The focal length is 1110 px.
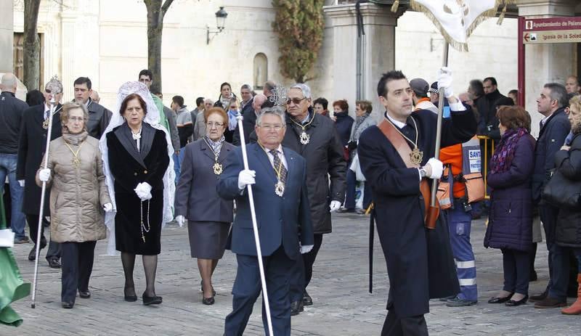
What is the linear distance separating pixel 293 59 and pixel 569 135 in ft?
86.0

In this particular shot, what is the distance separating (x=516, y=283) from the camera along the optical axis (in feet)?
32.4

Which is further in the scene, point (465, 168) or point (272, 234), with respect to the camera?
point (465, 168)

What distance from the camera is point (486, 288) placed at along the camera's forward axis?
1077 cm

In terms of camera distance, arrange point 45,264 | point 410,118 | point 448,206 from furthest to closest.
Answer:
point 45,264 > point 448,206 > point 410,118

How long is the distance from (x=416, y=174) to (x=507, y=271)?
3.49 meters

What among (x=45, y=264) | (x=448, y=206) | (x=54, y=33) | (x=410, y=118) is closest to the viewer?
(x=410, y=118)

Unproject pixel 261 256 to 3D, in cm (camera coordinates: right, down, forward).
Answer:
(-20, 60, 754)

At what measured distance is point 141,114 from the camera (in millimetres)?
9992

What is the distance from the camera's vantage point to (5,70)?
1739 centimetres

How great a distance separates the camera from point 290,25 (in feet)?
115

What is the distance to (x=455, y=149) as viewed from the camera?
9.65 m

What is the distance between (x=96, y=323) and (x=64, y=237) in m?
1.07

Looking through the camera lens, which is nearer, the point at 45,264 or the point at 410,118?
the point at 410,118

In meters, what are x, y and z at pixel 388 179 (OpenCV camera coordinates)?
(0.61, 0.07, 6.86)

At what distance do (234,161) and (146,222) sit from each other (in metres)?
2.46

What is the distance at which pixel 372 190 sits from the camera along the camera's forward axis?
279 inches

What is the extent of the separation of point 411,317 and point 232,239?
1511 mm

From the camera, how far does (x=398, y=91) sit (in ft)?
23.3

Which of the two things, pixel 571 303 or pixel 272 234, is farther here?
pixel 571 303

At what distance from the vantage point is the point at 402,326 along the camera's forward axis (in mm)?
6902

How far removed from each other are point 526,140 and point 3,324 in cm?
475

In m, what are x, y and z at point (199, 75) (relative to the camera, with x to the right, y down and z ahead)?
(-2.80, -2.86, 34.12)
